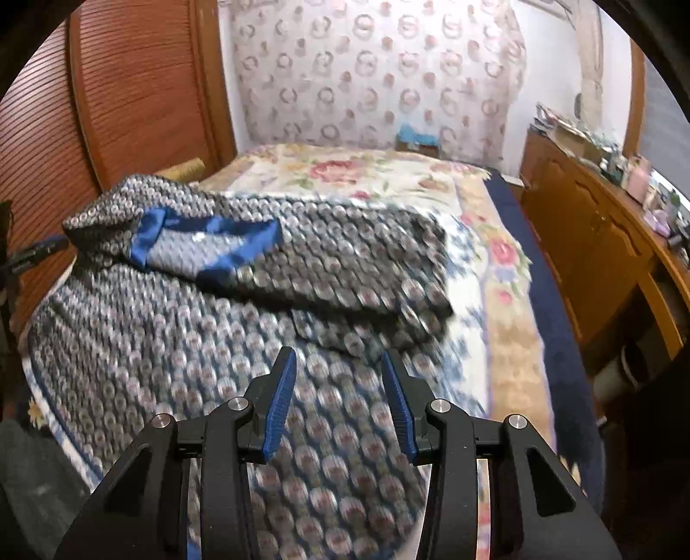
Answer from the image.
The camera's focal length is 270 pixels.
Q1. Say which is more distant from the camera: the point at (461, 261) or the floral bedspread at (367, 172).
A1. the floral bedspread at (367, 172)

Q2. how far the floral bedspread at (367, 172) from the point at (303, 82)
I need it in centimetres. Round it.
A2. 120 cm

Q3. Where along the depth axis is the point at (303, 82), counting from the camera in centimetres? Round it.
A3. 155 cm

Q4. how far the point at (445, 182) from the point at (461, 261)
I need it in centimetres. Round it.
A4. 91 cm

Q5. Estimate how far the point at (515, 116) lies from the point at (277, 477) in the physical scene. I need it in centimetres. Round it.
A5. 225 cm

